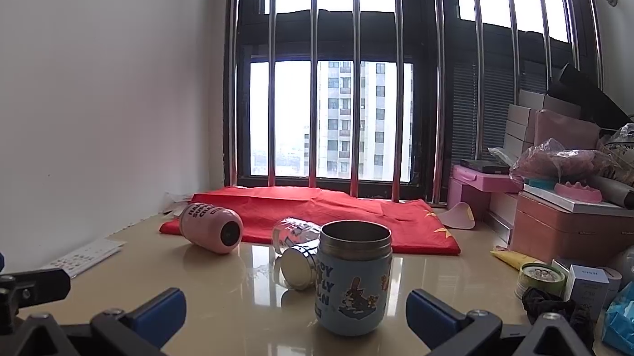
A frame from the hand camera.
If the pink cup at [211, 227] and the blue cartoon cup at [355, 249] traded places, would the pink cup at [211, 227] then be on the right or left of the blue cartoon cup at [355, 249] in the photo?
right
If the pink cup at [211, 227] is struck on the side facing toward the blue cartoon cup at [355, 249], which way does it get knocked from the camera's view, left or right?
left
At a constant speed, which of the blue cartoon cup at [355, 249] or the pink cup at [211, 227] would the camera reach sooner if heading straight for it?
the blue cartoon cup
